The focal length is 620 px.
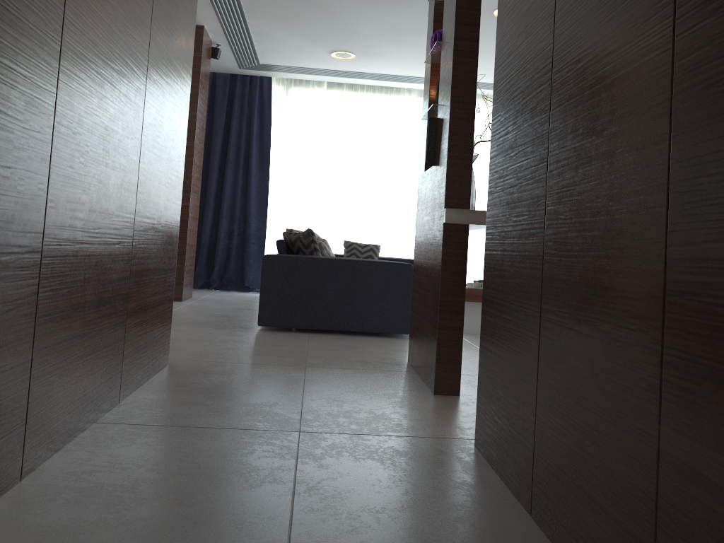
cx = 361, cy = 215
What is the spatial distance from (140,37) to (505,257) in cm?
137

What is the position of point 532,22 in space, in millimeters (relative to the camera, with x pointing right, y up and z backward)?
(438, 497, -1609)

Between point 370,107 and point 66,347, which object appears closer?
point 66,347

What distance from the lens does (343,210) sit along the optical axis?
24.7 ft

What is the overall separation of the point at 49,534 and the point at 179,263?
4.63 meters

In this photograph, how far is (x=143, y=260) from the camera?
7.44 ft

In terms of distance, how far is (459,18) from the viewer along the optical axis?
8.60 ft

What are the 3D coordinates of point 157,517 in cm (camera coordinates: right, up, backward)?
(-41, -61, -127)

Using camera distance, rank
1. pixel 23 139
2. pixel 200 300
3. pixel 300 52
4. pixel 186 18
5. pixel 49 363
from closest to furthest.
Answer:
1. pixel 23 139
2. pixel 49 363
3. pixel 186 18
4. pixel 200 300
5. pixel 300 52

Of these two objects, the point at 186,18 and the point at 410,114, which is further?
the point at 410,114

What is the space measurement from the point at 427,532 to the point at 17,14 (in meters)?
1.33

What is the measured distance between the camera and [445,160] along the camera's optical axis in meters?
2.63

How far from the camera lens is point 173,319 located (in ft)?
14.3

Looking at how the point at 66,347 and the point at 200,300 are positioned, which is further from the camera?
the point at 200,300

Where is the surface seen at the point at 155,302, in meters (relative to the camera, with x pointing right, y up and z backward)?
(-0.82, -0.35, -2.50)

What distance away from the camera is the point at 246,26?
5728mm

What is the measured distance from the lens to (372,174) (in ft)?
24.8

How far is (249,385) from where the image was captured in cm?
249

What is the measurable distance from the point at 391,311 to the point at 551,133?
285 centimetres

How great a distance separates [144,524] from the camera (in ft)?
4.04

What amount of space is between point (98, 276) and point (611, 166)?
1.42 metres

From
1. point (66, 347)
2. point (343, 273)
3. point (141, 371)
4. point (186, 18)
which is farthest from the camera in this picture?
point (343, 273)

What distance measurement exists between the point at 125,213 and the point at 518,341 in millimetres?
1289
